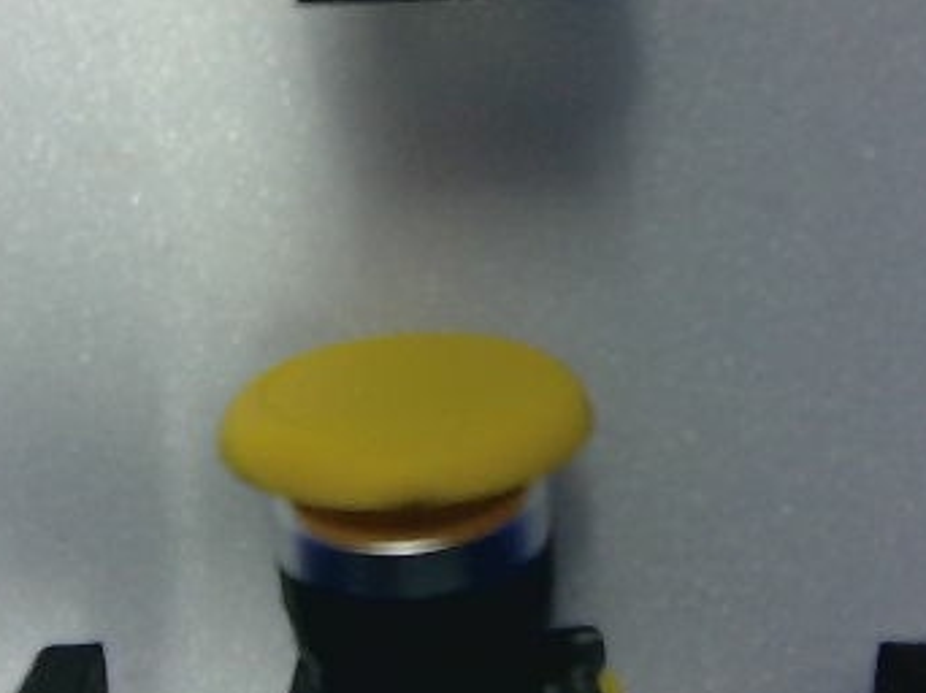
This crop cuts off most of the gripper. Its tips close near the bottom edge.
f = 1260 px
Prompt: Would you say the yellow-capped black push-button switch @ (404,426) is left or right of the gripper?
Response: Left for the yellow-capped black push-button switch @ (404,426).

